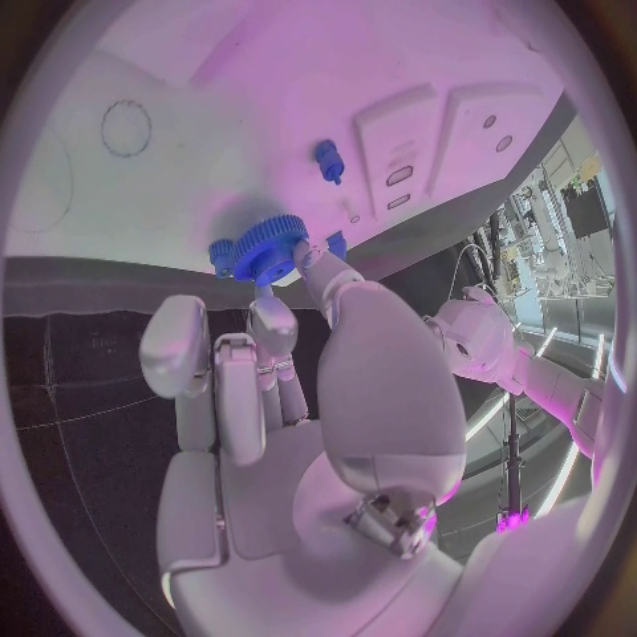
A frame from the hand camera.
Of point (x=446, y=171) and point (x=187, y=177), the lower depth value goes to point (x=187, y=177).
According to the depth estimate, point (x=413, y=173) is 11.7 centimetres from the camera.
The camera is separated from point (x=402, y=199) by 15.1 centimetres.
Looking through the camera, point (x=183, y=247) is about 11.6 centimetres away.
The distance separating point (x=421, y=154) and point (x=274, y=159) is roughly 10.9 centimetres.
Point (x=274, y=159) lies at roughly 8.7 centimetres from the camera.
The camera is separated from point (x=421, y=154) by 10.0 centimetres.
